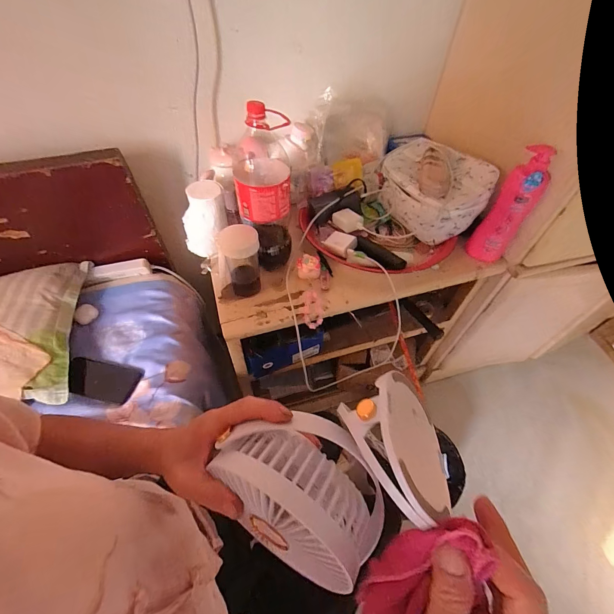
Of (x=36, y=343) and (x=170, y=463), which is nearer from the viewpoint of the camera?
(x=170, y=463)

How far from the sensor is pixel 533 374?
1388mm

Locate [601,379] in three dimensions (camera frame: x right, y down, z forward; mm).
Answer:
(1192, 294, 1235)

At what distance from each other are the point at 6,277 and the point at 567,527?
171.5 cm

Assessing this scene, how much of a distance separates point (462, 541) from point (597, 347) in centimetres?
155.8

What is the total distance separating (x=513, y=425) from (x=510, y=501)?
33.2 cm

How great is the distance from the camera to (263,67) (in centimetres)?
77.5

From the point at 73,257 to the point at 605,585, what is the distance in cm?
167.4

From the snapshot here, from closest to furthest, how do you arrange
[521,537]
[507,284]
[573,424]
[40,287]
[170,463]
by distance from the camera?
[170,463] → [40,287] → [507,284] → [521,537] → [573,424]

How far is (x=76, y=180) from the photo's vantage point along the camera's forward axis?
2.020ft

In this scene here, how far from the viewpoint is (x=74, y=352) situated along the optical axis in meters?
0.68

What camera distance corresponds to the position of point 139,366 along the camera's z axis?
0.68 meters

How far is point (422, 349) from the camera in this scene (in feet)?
3.48

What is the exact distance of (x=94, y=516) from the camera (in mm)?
216

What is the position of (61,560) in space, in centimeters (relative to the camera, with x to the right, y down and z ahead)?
(-14.9, 15.4, 18.6)

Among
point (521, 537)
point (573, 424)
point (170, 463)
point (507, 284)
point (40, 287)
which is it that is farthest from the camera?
point (573, 424)

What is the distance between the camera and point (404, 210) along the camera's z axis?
700 mm

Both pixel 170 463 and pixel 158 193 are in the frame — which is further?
pixel 158 193

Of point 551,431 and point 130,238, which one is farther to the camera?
point 551,431

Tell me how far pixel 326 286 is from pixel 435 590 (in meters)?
0.53

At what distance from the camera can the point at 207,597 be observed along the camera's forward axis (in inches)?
11.56

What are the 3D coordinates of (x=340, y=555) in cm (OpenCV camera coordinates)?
(2.3, 17.0, 20.8)

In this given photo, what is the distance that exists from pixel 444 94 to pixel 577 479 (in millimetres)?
1345
